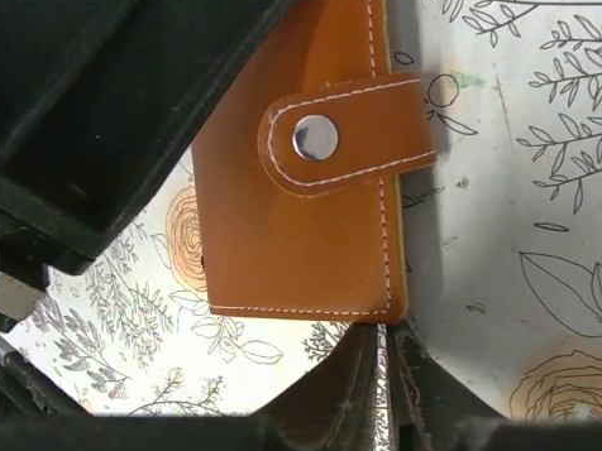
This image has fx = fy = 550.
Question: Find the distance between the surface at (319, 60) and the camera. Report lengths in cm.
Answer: Approximately 14cm.

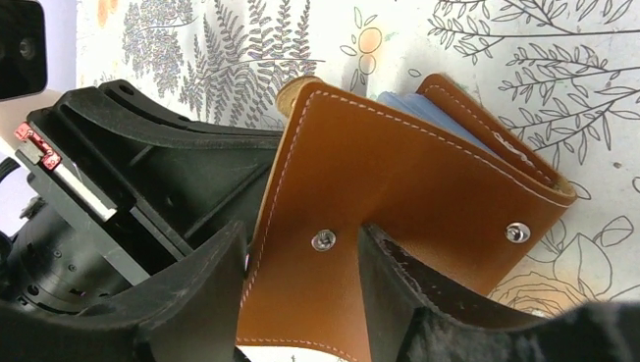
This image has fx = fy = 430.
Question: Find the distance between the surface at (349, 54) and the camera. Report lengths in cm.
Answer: Approximately 19cm.

